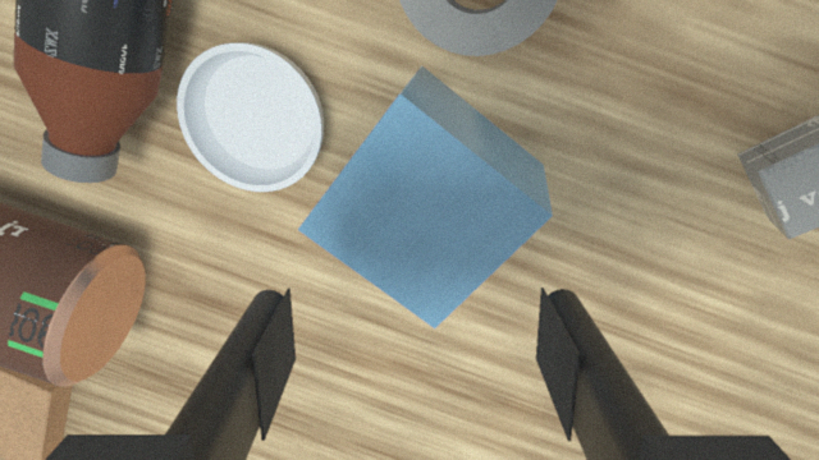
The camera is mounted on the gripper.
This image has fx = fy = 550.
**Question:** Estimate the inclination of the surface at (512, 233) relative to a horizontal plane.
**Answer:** approx. 0°

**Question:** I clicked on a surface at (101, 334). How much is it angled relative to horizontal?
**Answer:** approx. 90°

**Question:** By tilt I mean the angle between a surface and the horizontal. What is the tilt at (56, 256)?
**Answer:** approx. 76°

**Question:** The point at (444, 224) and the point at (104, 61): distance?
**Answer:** approx. 0.14 m

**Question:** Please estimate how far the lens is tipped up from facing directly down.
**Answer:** approx. 28°

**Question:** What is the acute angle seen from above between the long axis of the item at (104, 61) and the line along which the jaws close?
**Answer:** approx. 67°

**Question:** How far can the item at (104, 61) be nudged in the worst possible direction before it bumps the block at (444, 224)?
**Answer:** approx. 0.08 m

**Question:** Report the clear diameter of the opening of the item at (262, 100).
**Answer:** approx. 0.06 m

